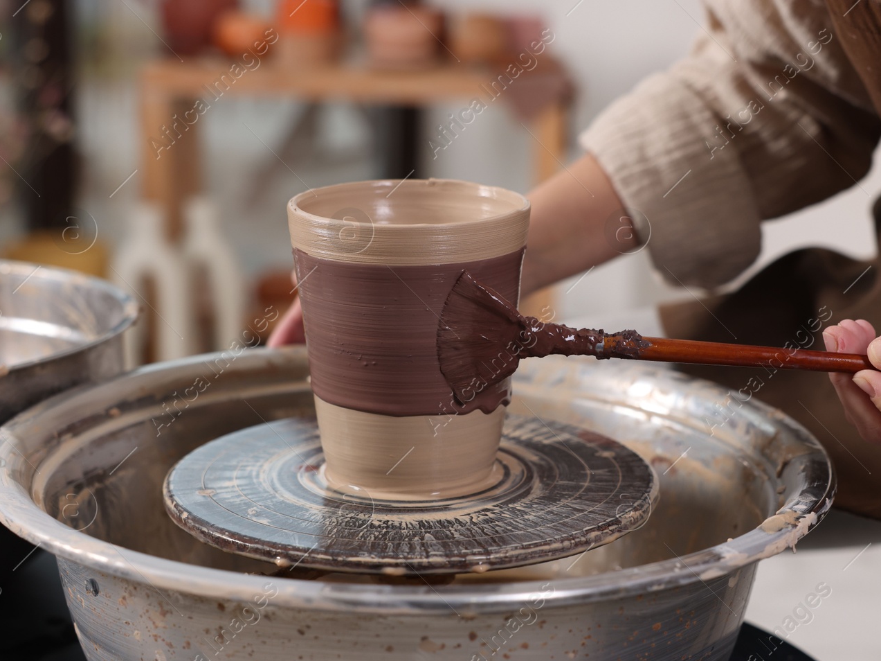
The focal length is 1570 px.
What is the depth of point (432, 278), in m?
0.662
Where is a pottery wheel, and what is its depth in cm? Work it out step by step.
Location: (410, 535)
Edges: (167, 506), (652, 502)
Apparent span = sqrt((652 - 167)^2 + (506 - 502)^2) = 485 px
Real span ≈ 21.0 cm
Depth = focal length * real span / apparent span = 1570 * 21.0 / 485 = 68.0 cm
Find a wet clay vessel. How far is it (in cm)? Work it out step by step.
Location: (396, 323)
Edges: (401, 182), (403, 497)
Apparent span = sqrt((403 - 401)^2 + (497 - 182)^2) = 315 px
Real span ≈ 13.7 cm
Depth = focal length * real span / apparent span = 1570 * 13.7 / 315 = 68.3 cm
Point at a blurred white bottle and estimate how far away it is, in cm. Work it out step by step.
Location: (155, 287)
Edges: (142, 201), (167, 358)
Apparent span = sqrt((167 - 142)^2 + (358 - 201)^2) = 159 px
Real span ≈ 20.2 cm
Depth = focal length * real span / apparent span = 1570 * 20.2 / 159 = 199.5 cm
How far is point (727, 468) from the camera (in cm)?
77.1
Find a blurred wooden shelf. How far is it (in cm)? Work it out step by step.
Location: (320, 86)
Edges: (144, 120), (569, 93)
Apparent span = sqrt((569 - 144)^2 + (120 - 93)^2) = 426 px
Real span ≈ 52.9 cm
Depth = focal length * real span / apparent span = 1570 * 52.9 / 426 = 195.0 cm
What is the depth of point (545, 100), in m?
1.917
